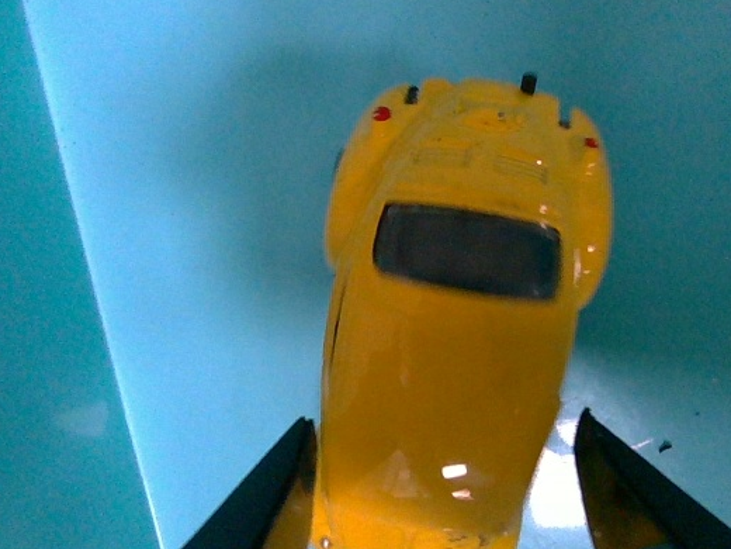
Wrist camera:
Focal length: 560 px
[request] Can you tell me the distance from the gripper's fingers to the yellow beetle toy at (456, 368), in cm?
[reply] 2.4 cm
